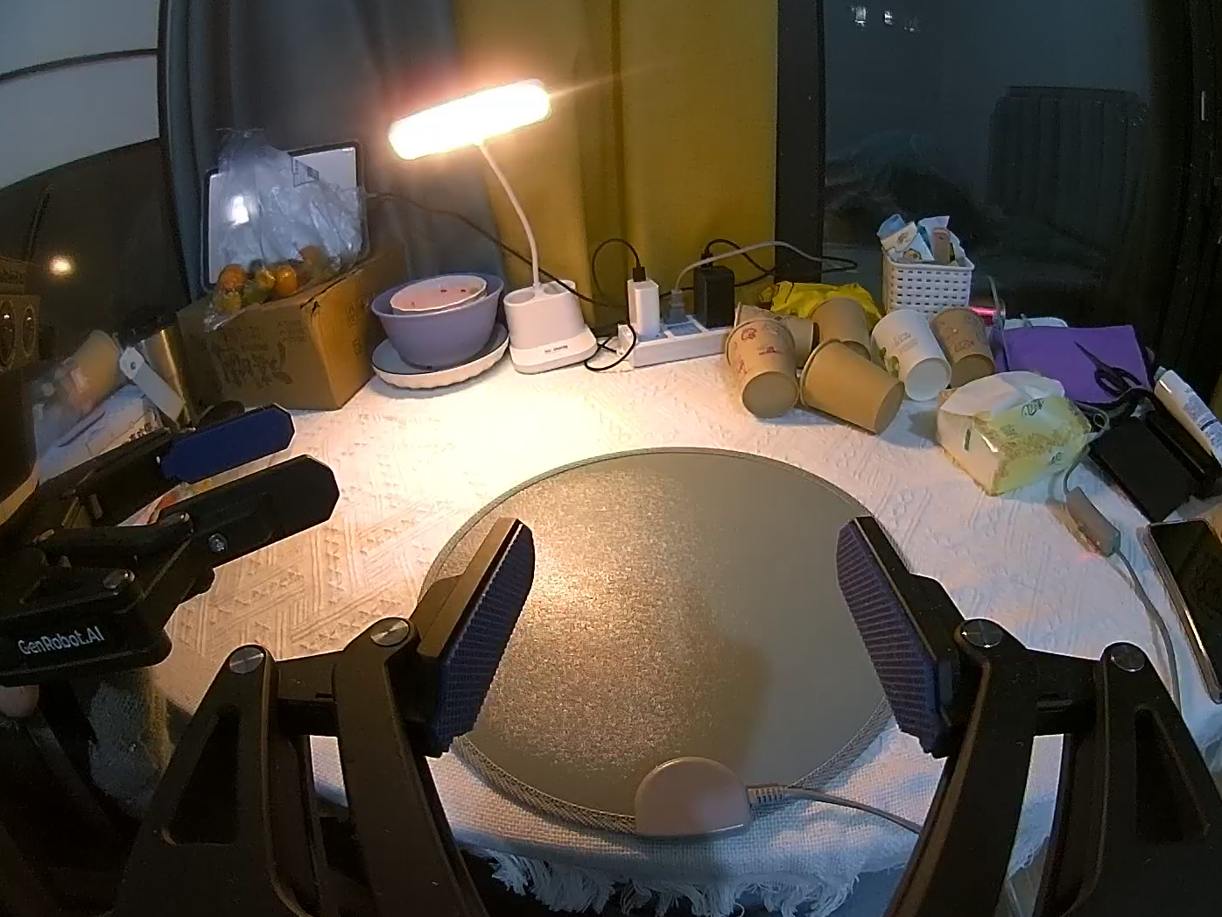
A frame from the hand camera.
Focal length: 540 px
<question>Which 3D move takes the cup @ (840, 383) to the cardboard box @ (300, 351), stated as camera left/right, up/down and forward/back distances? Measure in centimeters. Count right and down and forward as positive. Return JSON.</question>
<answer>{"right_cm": -56, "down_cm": -3, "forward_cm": 1}</answer>
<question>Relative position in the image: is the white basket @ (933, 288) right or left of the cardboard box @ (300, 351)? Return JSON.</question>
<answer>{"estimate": "right"}</answer>
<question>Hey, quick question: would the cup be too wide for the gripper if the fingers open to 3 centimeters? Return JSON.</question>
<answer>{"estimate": true}</answer>
